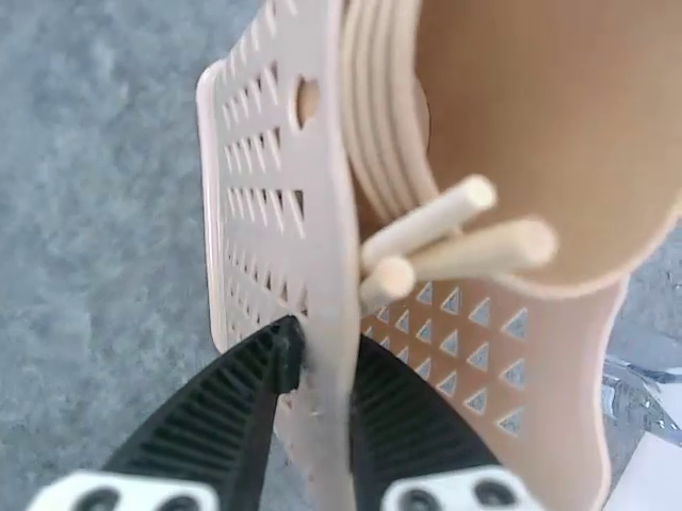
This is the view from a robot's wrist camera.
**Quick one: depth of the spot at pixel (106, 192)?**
21.3 centimetres.

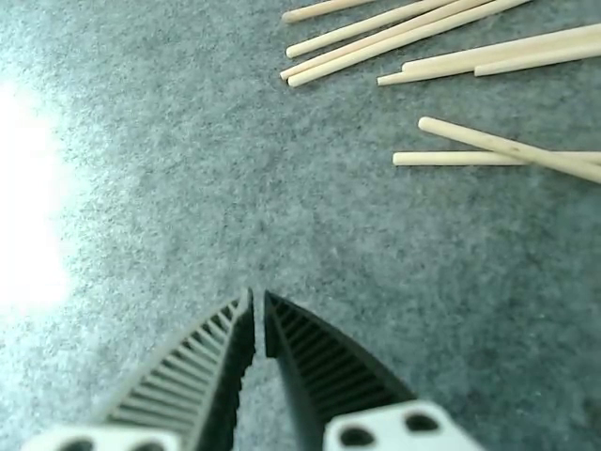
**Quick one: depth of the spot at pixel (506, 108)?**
17.5 centimetres.

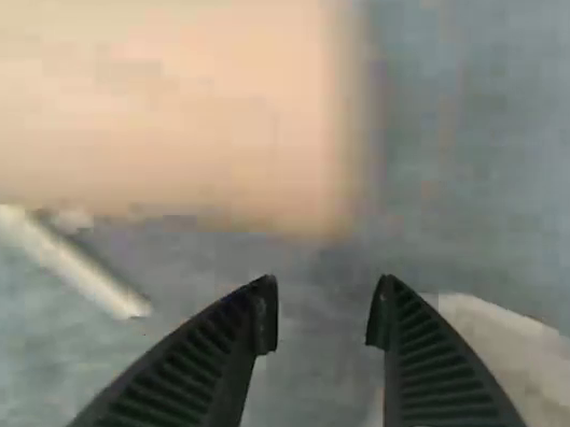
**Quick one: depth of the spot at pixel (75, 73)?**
14.5 centimetres.

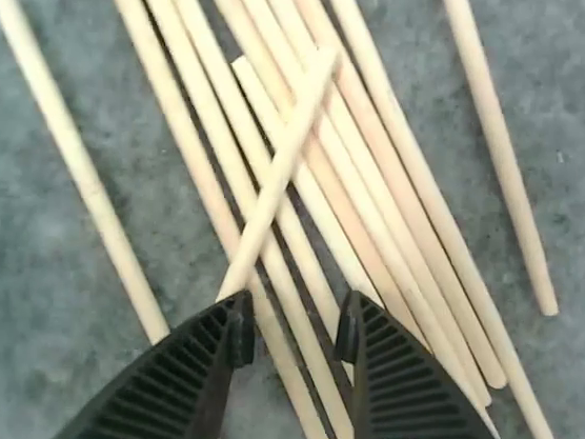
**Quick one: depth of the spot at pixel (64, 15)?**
11.3 centimetres.

